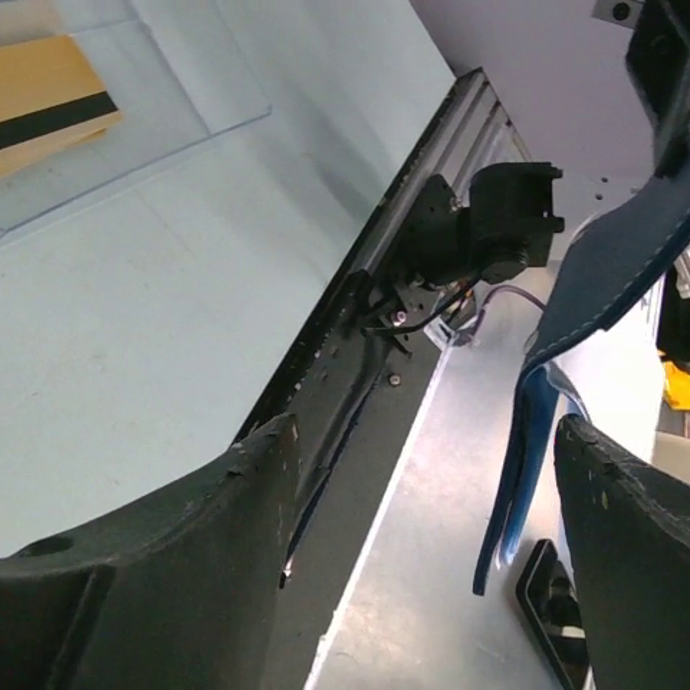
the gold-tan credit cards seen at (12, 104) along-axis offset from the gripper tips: 9.0 inches
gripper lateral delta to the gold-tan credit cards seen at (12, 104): 8.8 inches to the left
